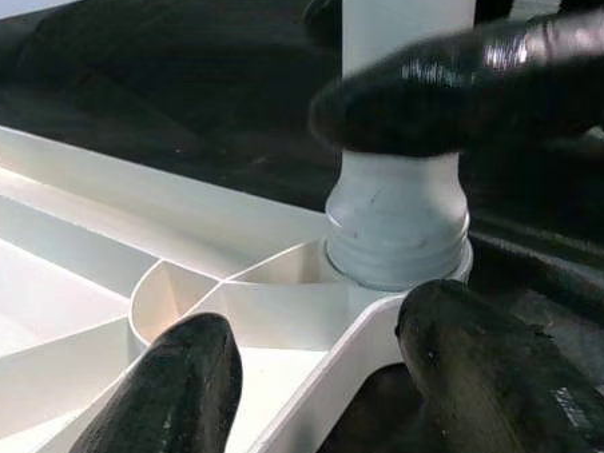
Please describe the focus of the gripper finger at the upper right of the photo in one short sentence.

The gripper finger at the upper right appears blurred.

I need to know: is point 139,197 nearer the camera than the corner socket at pixel 348,291 is? True or false?

False

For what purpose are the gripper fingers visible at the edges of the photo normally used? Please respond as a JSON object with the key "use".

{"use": "grasping and holding objects"}

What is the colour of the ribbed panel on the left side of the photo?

White

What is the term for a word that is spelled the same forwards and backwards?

A palindrome

